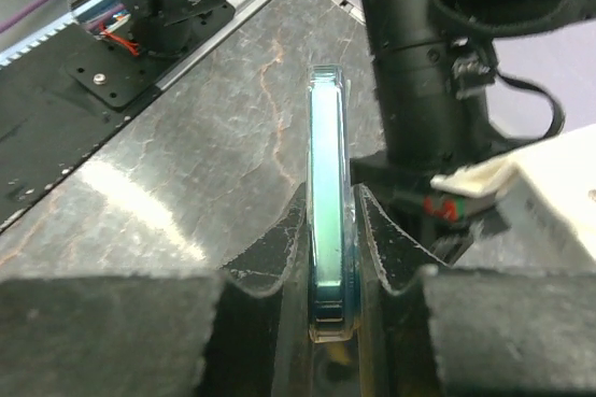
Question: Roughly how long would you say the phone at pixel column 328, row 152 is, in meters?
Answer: 0.072 meters.

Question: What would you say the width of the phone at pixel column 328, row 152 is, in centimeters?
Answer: 1.1 centimeters.

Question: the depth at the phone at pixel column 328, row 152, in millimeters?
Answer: 107 millimeters.

